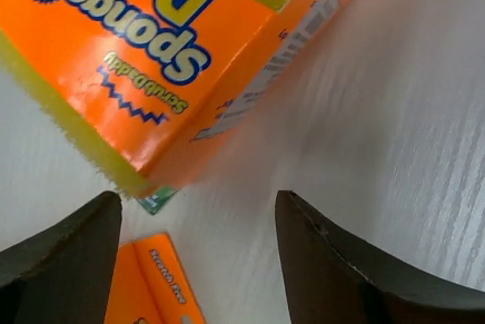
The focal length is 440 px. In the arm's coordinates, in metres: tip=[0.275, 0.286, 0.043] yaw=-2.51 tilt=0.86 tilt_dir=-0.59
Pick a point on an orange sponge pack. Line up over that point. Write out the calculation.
Orange sponge pack: pixel (207, 15)
Where the gripper would land: (222, 186)
Offset right in the image ≈ 0.020 m (measured in the arm's xy plane; from this camera angle, the point appears left of the landing spot)
Offset up in the image ≈ 0.052 m
Image right, in the arm's axes = (cos(yaw), sin(yaw)) = (cos(-2.51), sin(-2.51)) = (-0.807, -0.590)
Image up, in the arm's axes = (-sin(yaw), cos(yaw)) = (0.590, -0.807)
Move = offset right × image right + offset up × image up = 0.020 × (-0.807, -0.590) + 0.052 × (0.590, -0.807) = (0.015, -0.054) m
Goal = tip + move = (0.275, 0.286) + (0.015, -0.054) = (0.290, 0.232) m
Length of the move = √(0.015² + (-0.054)²) = 0.056 m
Lined up before the move (within 0.02 m)? 0.056 ≥ 0.02, so no
